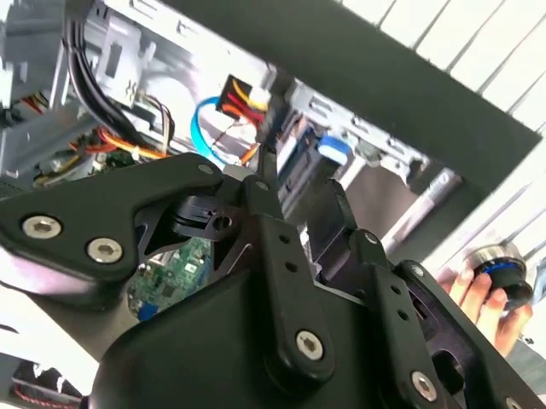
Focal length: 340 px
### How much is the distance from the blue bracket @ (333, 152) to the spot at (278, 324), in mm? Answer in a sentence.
Between the blue bracket @ (333, 152) and the spot at (278, 324), the distance is 132 millimetres.

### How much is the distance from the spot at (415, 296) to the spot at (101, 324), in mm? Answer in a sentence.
Between the spot at (415, 296) and the spot at (101, 324), the distance is 94 millimetres.

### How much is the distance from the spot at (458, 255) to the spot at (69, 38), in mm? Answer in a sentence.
Between the spot at (458, 255) and the spot at (69, 38), the distance is 443 millimetres.

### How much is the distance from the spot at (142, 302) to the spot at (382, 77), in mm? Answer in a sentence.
Between the spot at (142, 302) and the spot at (382, 77), the distance is 429 millimetres.

